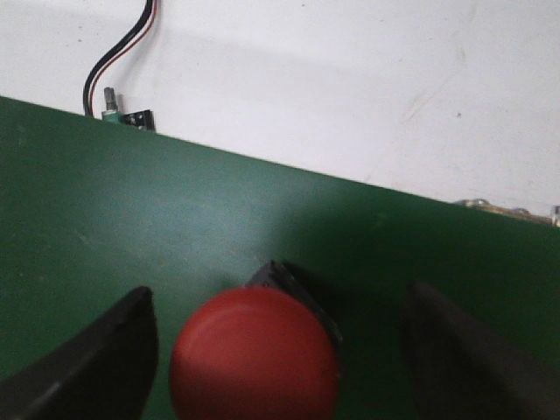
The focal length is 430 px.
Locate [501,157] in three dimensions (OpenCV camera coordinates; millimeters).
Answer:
(119, -23, 229)

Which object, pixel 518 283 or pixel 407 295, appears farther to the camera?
pixel 518 283

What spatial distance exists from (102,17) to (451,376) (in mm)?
270

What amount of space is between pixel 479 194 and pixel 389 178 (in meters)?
0.046

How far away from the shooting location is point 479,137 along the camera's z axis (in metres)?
0.233

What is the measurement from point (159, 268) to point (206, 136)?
99 millimetres

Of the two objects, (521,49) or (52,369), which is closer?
(52,369)

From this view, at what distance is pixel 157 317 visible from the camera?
17.2 cm

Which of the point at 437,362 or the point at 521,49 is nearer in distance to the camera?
the point at 437,362

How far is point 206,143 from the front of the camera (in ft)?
0.814

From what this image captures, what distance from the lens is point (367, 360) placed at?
16.3cm

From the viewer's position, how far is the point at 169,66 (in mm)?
257

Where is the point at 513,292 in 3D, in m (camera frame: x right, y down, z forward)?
(0.087, 0.034, 0.161)

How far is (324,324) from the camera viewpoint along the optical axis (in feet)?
0.469

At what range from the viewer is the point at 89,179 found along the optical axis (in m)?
0.181

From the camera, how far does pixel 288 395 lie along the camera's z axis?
0.090 meters

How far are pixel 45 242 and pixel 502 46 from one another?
252mm
